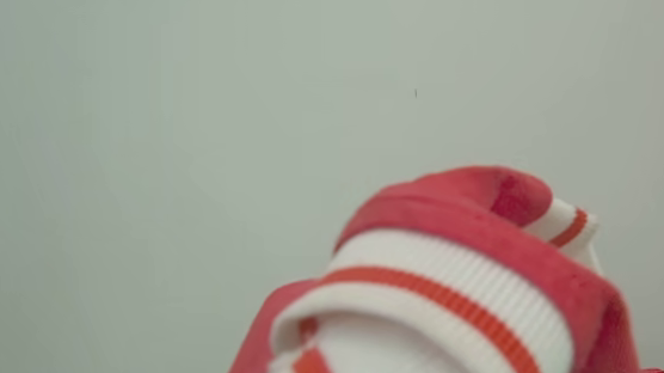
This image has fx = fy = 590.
In this picture, how far from the camera is the surface at <226, 262>? No need to be exact. 29 in.
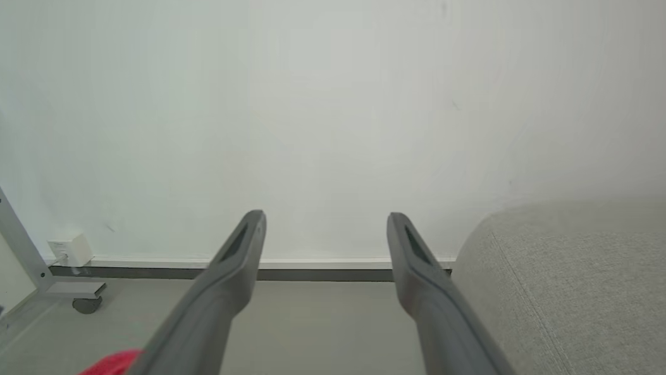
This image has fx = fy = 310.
In this picture, how far from the camera is the surface at <272, 287>? No need to be exact. 32 in.
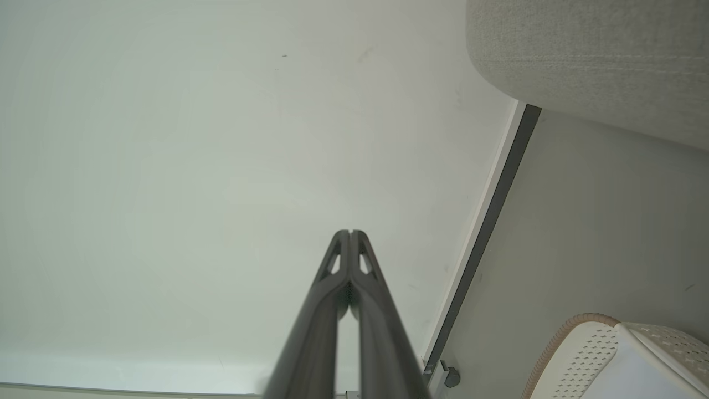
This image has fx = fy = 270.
In this picture, how far from the camera is the surface at <390, 131>? No need to be exact. 25 in.
